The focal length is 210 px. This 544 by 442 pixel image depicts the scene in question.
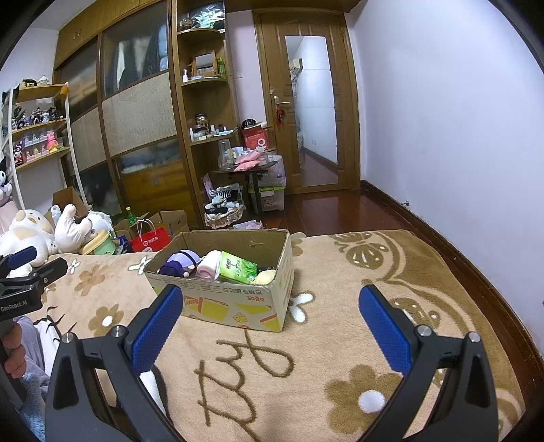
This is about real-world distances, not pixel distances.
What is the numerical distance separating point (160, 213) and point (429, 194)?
6.244 ft

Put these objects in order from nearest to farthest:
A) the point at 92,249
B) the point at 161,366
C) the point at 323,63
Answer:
1. the point at 161,366
2. the point at 92,249
3. the point at 323,63

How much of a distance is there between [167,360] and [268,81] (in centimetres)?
203.6

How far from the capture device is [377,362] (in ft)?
0.73

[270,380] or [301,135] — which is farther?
[301,135]

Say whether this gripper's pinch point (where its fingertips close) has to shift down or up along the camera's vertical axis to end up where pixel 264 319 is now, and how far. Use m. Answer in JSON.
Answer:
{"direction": "down", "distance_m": 0.104}

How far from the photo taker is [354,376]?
8.42 inches

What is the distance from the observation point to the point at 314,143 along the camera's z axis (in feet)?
6.39

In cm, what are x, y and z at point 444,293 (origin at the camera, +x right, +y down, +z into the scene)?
(35.1, 13.8, 29.9)

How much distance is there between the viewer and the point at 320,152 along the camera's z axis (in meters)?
1.99

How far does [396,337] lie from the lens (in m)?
0.06

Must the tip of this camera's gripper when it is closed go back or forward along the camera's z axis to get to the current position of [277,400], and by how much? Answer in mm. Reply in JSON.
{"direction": "forward", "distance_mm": 73}

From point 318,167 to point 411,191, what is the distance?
1.02m

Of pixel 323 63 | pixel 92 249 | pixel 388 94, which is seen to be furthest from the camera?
pixel 323 63

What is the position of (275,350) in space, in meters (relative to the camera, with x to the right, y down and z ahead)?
(0.007, 0.188, 0.276)

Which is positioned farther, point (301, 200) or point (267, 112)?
point (301, 200)

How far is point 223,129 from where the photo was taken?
56.93 inches

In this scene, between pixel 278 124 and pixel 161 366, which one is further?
pixel 278 124

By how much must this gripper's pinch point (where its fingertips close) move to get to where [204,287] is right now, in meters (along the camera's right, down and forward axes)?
(-0.097, 0.053, 0.156)

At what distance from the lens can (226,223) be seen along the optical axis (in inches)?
54.57

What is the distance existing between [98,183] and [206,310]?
6.253 feet

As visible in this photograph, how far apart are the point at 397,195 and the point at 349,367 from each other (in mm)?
1626

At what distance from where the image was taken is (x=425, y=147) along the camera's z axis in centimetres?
102.1

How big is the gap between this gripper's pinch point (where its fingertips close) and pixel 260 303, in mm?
164

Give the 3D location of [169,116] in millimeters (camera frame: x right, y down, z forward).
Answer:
(-682, -734, 1157)

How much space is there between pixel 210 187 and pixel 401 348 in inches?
64.60

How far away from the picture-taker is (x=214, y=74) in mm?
1157
